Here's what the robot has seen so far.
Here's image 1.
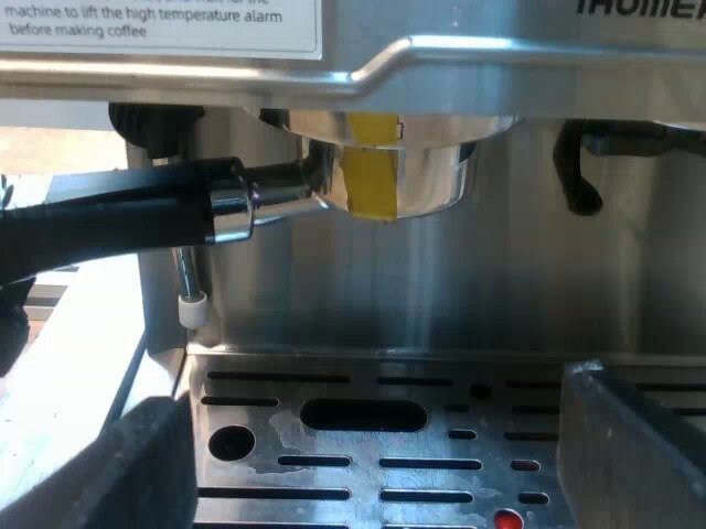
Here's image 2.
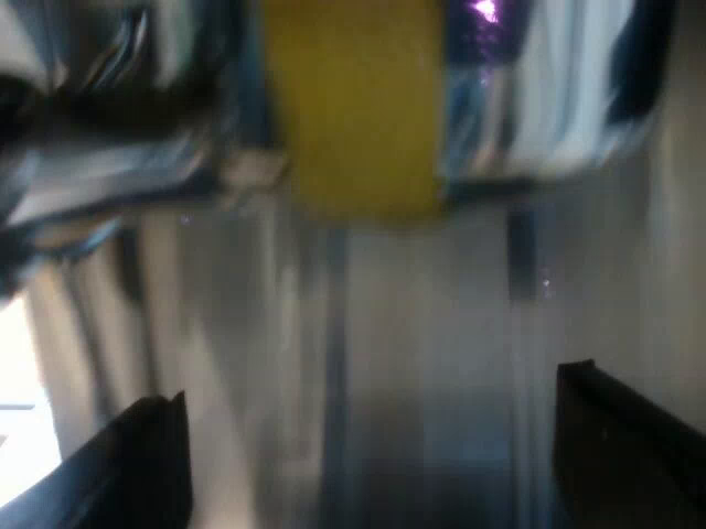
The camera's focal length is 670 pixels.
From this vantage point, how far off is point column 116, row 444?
Approx. 8.7 centimetres.

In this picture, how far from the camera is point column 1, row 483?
Approx. 23.0 centimetres.

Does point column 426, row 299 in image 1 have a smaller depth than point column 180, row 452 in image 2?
No.

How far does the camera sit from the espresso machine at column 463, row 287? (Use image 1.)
Approx. 31.5 centimetres.

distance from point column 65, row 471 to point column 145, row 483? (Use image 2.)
Approx. 1.2 centimetres.

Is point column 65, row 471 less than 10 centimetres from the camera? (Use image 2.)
Yes.

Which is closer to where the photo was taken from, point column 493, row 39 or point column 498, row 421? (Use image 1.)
Point column 493, row 39.

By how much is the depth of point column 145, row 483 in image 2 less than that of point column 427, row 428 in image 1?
20.8 centimetres.

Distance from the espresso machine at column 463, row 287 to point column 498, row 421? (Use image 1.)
Approx. 6.3 centimetres.

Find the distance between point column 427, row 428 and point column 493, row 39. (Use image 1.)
Approx. 19.5 centimetres.

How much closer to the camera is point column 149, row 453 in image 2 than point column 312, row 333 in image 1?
24.0 centimetres.

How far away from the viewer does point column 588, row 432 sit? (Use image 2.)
Approx. 9.8 centimetres.

